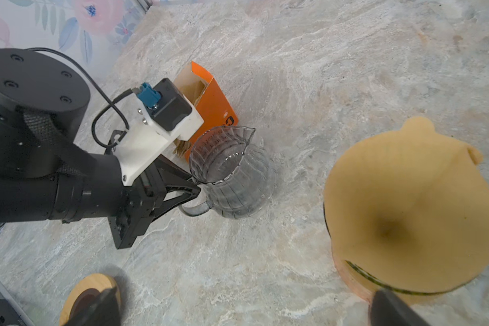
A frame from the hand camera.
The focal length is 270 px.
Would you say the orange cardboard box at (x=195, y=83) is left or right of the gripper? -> left
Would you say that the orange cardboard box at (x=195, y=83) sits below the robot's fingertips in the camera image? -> no
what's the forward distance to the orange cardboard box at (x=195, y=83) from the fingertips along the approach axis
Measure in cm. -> 33.9 centimetres
